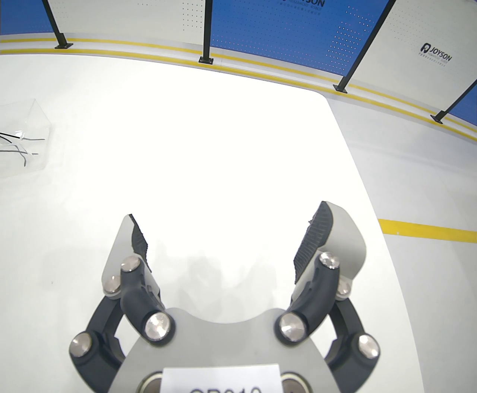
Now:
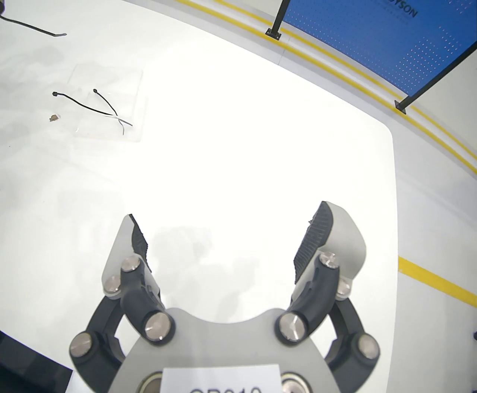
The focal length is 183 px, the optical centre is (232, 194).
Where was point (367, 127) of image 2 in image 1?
[299, 97]
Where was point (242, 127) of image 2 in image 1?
[164, 126]
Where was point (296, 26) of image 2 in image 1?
[223, 48]
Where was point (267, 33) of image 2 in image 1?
[200, 61]
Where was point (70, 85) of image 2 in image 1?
out of view
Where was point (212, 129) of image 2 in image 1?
[129, 135]
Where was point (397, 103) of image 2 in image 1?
[336, 86]
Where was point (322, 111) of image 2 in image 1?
[249, 94]
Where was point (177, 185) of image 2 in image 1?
[91, 201]
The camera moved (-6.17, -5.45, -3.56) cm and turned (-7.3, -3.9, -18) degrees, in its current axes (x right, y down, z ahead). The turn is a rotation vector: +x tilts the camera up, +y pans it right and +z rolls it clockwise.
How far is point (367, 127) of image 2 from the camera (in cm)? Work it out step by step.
Same point in image 1: (299, 97)
Lens distortion: too large to triangulate
Estimated depth ≈ 40.5 cm
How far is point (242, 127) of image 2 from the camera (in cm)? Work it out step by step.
Same point in image 1: (164, 126)
Lens distortion: small
Without the rotation = (164, 126) rotated by (7.3, 3.9, 18) degrees = (203, 83)
Shift in y = 83 − 127 = -44 px
Pixels from centre = 83 − 194 = -111 px
Depth = (focal length × move down − pixels from centre × move ahead) ÷ shift = (183 × (-5.45) − (-111) × (-3.56)) ÷ (-44) = (-997.35 − 395.16) ÷ (-44) = -1392.51 ÷ (-44) = 31.6 cm
